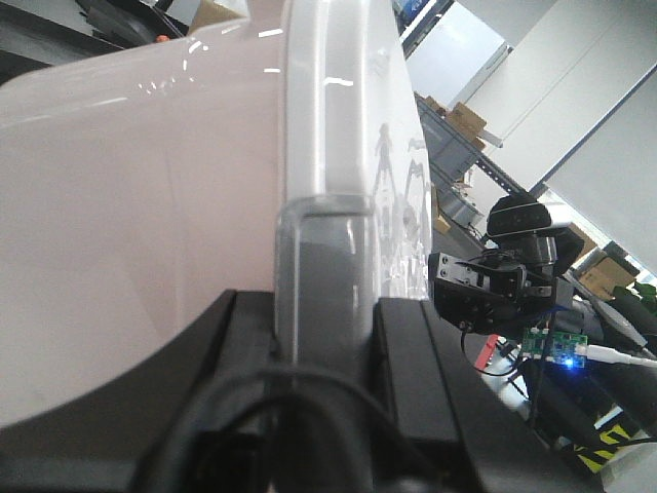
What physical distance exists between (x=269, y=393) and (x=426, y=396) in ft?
0.083

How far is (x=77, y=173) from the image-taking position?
0.173 m

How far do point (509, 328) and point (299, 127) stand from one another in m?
0.385

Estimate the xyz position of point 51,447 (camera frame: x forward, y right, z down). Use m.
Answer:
(0.057, -0.029, 0.025)

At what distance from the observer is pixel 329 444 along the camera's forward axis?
0.073 metres

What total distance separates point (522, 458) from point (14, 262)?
0.558ft

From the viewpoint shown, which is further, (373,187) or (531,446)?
(373,187)

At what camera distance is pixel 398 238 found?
17.0 cm

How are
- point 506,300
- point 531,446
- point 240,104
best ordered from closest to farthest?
point 531,446
point 240,104
point 506,300

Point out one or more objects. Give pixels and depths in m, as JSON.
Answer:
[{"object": "bin", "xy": [124, 205], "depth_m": 0.173}]

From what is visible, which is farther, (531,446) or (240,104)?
(240,104)

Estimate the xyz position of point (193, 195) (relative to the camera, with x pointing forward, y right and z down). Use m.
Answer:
(0.170, -0.041, -0.010)

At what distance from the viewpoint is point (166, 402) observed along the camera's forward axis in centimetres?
6.9

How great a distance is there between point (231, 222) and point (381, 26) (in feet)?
0.252

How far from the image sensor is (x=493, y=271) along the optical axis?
1.387 feet

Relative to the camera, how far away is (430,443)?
6.9 cm

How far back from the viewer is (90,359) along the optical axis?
0.595ft

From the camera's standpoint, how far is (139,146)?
6.73 inches
